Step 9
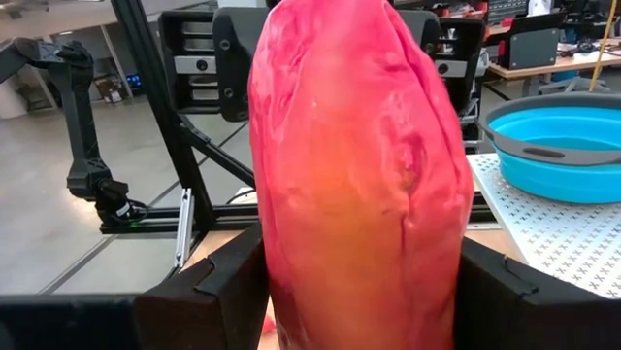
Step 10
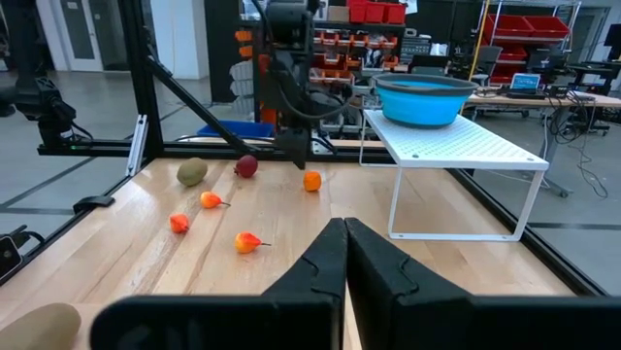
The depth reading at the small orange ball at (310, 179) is 62.8 centimetres.
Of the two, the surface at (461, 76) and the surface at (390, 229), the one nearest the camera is the surface at (390, 229).
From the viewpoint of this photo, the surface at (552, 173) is 304.8 centimetres away.
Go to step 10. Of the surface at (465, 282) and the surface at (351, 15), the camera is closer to the surface at (465, 282).
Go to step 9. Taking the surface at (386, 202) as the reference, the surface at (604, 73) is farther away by 313.6 centimetres.
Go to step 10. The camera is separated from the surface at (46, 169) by 262.1 centimetres.
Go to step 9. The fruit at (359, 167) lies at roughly 6.7 centimetres from the camera.
